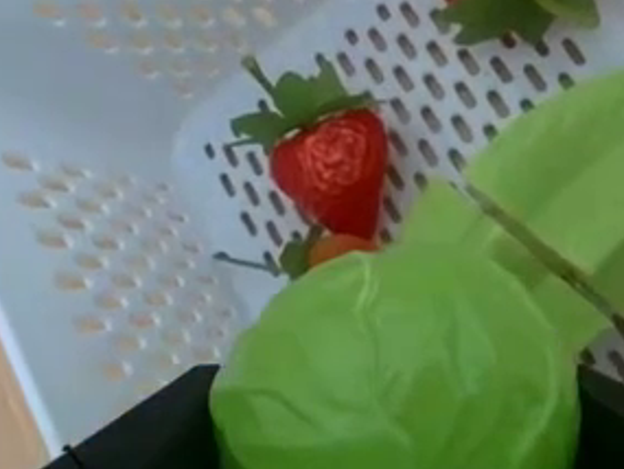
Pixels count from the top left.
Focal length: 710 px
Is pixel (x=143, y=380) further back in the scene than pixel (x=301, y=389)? Yes
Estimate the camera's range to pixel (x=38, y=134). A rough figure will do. Roughly 18 cm
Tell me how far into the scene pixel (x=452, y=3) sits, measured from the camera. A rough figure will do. Roughly 17 cm
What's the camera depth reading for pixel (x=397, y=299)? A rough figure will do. Roughly 9 cm
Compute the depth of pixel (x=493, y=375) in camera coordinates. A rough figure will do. Roughly 8 cm
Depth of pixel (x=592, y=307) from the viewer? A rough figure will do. Roughly 14 cm
